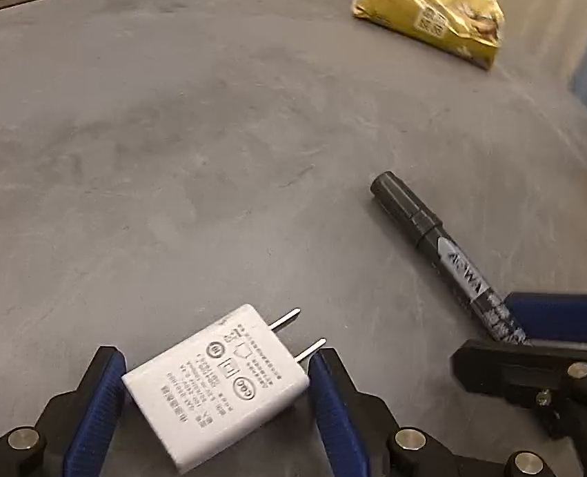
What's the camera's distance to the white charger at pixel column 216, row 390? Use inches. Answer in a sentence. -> The depth of the white charger at pixel column 216, row 390 is 4.1 inches.
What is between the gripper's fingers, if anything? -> A white plug charger.
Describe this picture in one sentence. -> A gripper with black and blue fingers is around a white plug charger on a grey surface, with a black marker and part of a yellow packet further away.
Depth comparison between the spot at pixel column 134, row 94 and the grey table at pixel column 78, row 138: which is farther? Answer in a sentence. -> Given the spot at pixel column 134, row 94 and the grey table at pixel column 78, row 138, the farther one from the lens is the spot at pixel column 134, row 94.
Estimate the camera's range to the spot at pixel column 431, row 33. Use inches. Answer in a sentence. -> The spot at pixel column 431, row 33 sits 12.6 inches from the camera.
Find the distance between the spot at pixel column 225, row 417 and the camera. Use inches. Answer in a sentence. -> The distance between the lens and the spot at pixel column 225, row 417 is 3.9 inches.
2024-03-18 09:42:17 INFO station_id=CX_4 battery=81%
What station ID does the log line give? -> CX_4
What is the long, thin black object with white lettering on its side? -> It is a black marker pen.
